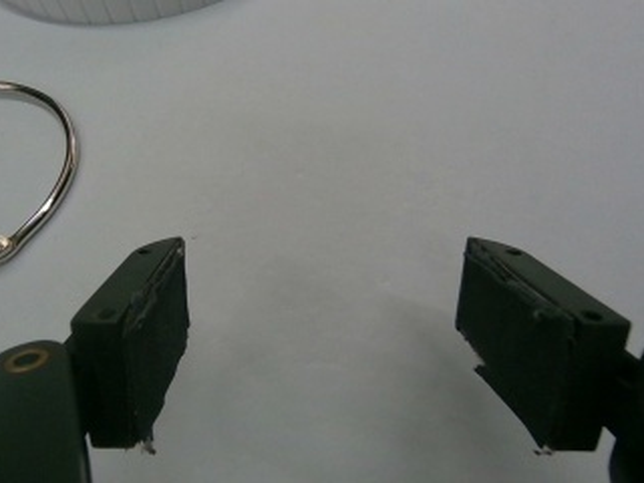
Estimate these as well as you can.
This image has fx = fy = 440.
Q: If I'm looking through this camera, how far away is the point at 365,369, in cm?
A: Approximately 11.5 cm.
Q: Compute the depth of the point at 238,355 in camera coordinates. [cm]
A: Approximately 11.6 cm.
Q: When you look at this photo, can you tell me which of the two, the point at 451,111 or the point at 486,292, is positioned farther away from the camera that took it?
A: The point at 451,111.
